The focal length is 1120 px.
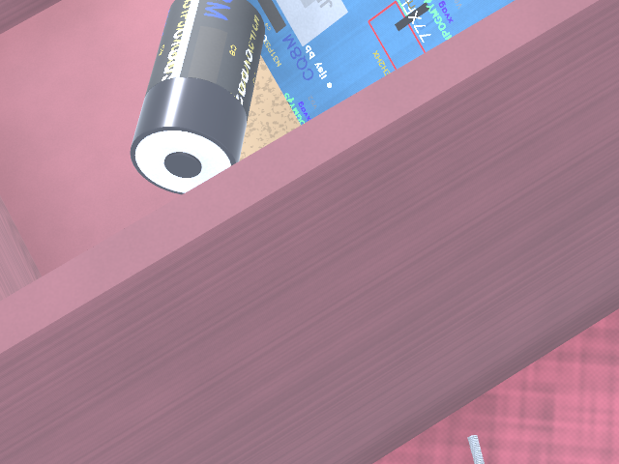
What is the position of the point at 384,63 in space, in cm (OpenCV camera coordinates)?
(2.4, -5.4, 35.5)

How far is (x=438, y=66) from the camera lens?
10.03 inches

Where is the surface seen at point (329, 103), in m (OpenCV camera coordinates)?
(0.007, -0.043, 0.373)

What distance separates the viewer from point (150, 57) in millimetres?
545

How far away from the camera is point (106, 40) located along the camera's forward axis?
1.818 feet

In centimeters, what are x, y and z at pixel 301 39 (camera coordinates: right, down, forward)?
(-0.3, -6.4, 37.1)

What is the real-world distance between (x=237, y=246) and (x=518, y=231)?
11.3cm

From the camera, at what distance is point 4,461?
0.914ft

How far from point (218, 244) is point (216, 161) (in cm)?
9.2

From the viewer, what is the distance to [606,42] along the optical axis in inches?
10.76

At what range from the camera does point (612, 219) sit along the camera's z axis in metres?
0.370

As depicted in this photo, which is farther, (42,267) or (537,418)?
(42,267)

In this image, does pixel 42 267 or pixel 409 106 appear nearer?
pixel 409 106

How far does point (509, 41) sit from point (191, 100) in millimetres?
114

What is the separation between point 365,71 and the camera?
0.360 m

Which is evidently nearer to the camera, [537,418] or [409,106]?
[409,106]

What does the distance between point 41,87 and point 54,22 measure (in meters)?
0.039

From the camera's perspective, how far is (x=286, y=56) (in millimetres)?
378

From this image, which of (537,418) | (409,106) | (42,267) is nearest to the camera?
(409,106)

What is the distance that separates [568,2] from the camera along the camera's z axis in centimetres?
25.7

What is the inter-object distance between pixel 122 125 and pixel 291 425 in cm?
21.8

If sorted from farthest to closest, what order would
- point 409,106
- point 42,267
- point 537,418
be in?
1. point 42,267
2. point 537,418
3. point 409,106

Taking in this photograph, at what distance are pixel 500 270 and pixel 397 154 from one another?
10.3 centimetres
